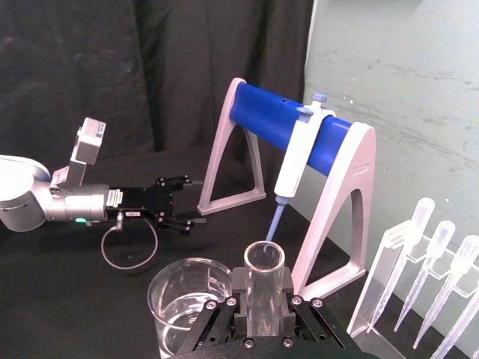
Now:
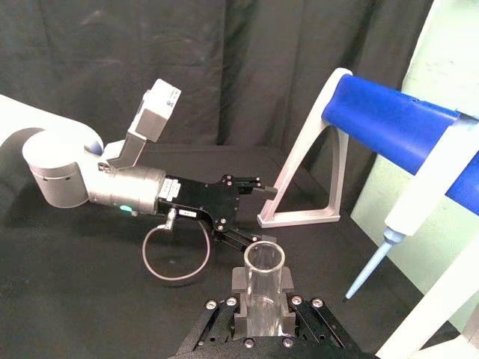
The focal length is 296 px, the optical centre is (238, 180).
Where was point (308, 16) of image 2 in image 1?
[213, 28]
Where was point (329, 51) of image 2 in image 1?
[238, 55]
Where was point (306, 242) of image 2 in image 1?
[239, 219]
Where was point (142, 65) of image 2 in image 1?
[70, 91]
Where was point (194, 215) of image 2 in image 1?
[139, 214]
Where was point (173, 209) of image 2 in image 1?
[120, 213]
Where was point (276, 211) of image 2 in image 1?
[211, 199]
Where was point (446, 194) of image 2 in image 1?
[307, 164]
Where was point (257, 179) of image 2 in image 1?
[186, 177]
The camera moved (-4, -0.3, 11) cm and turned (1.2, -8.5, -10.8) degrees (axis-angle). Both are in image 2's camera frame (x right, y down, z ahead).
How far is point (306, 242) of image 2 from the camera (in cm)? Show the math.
In image 1: (239, 219)
Lens distortion: small
With the camera's turn undone = (239, 219) rotated by (-1.2, 8.5, 10.8) degrees = (275, 229)
Shift in x = 275 - 306 = -31 px
Pixels from centre = 275 - 238 = 37 px
Depth = (focal length * move right - pixels from centre * move ahead) / shift = (296 * (-4) - 37 * 11) / (-31) = (-1184 - 407) / (-31) = -1591 / (-31) = 51.3 cm
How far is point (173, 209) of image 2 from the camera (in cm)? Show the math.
In image 1: (120, 213)
Lens distortion: small
With the camera's turn undone = (120, 213) rotated by (-1.2, 8.5, 10.8) degrees = (164, 200)
Shift in x = 164 - 173 = -9 px, too small to triangulate
Estimated depth: about 35.6 cm
